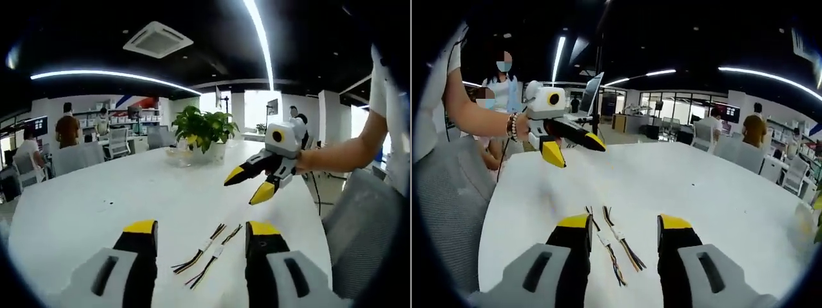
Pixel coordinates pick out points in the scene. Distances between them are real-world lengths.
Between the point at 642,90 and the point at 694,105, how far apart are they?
241.8 centimetres

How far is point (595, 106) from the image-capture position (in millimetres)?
829

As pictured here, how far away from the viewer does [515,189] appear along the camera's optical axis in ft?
0.928

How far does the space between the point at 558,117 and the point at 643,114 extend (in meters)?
5.302

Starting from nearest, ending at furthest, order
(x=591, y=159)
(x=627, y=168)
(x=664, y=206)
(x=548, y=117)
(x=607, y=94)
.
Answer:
(x=548, y=117)
(x=664, y=206)
(x=627, y=168)
(x=591, y=159)
(x=607, y=94)

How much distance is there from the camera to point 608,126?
5698 millimetres

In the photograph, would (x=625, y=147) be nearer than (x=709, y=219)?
No

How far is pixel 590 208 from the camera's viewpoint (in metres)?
0.273

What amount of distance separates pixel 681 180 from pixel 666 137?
459.7 centimetres

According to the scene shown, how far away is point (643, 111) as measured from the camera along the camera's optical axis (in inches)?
215.33

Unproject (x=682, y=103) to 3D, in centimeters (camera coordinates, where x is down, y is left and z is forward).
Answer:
(-223.9, -288.9, 521.8)

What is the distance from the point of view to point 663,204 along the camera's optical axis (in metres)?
0.300

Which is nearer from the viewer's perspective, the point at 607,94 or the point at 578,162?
the point at 578,162

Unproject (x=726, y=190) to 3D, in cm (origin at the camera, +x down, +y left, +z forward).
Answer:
(12.9, -39.1, 35.6)

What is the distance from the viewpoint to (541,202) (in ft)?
0.865

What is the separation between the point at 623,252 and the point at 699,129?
236.3cm

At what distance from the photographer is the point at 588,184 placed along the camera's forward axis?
363 millimetres

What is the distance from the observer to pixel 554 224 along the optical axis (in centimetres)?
21.4

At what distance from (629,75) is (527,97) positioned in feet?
18.773

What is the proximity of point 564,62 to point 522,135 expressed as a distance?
5.007 m

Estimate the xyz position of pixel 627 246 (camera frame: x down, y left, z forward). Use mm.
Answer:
(149, -16, 181)

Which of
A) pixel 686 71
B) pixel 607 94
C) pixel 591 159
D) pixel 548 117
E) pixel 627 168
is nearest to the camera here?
pixel 548 117

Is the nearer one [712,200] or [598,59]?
[712,200]
